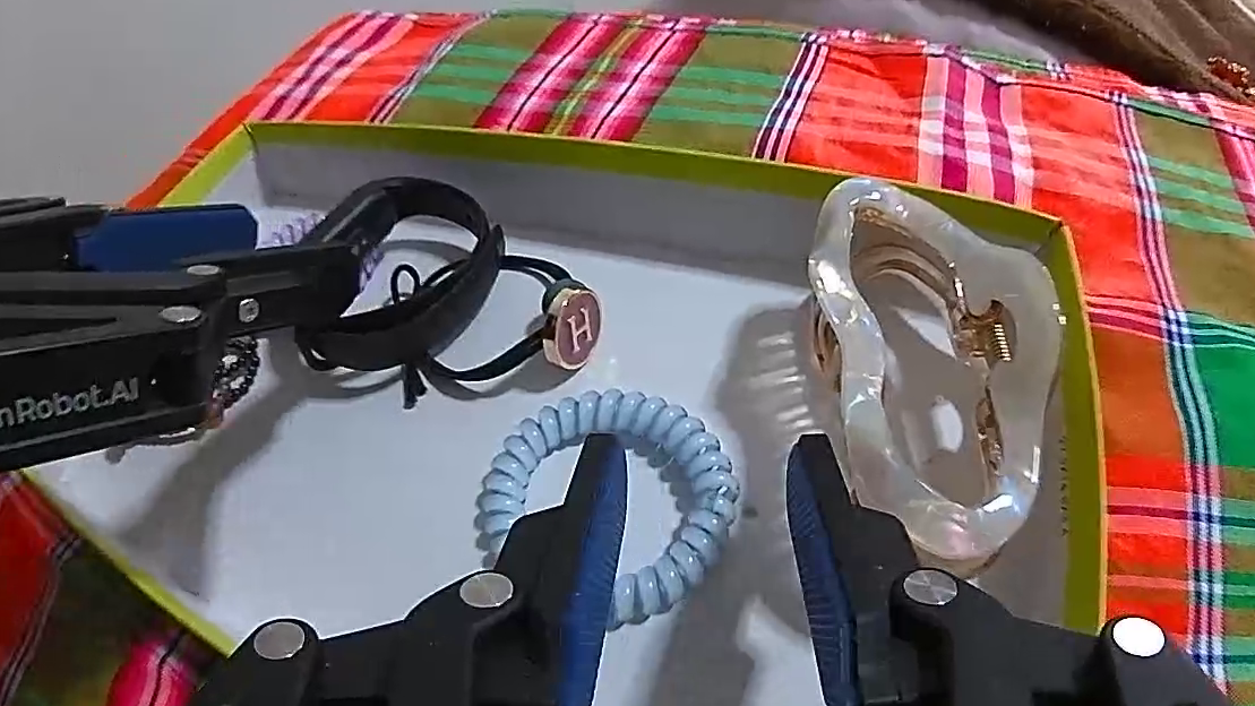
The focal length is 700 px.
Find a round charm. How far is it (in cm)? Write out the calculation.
Pixel: (570, 337)
Edge pixels: (568, 369), (576, 287)
Apparent size = √((576 − 568)² + (369 − 287)²) = 82 px
Actual size ≈ 2.1 cm
Depth = focal length × actual size ÷ apparent size = 700 × 2.1 ÷ 82 = 17.9 cm
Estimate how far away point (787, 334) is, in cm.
17.9
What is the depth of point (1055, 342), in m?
0.121
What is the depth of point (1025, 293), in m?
0.131
